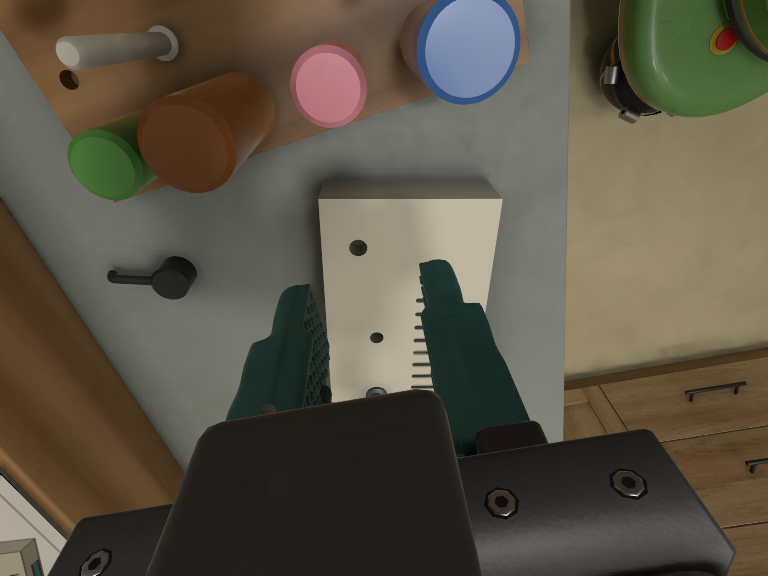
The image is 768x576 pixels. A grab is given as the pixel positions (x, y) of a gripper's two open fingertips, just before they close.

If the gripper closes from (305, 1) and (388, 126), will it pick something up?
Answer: Yes

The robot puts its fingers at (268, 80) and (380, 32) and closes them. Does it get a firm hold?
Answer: No

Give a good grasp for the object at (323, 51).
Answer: [[272, 17], [398, 119]]

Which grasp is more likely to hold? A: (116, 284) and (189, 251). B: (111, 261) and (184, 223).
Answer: A

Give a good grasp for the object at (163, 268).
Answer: [[155, 231], [174, 310]]

